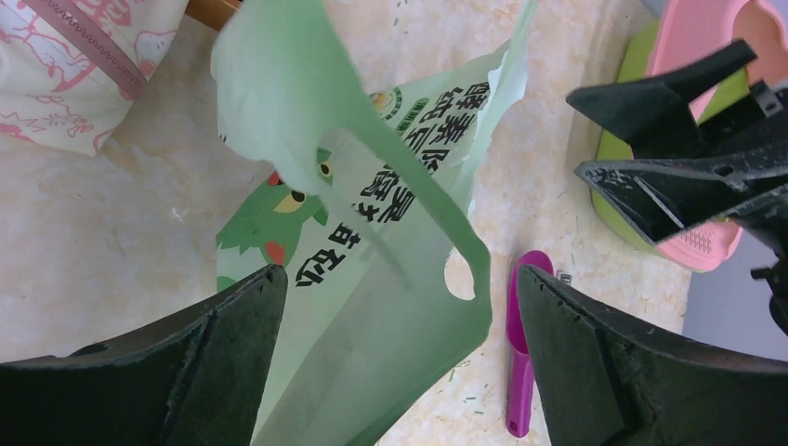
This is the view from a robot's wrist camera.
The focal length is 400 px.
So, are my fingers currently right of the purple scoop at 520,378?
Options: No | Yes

No

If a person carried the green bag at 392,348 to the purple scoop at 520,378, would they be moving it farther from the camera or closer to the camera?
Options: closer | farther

farther

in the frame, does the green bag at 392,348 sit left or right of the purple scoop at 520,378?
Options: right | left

left

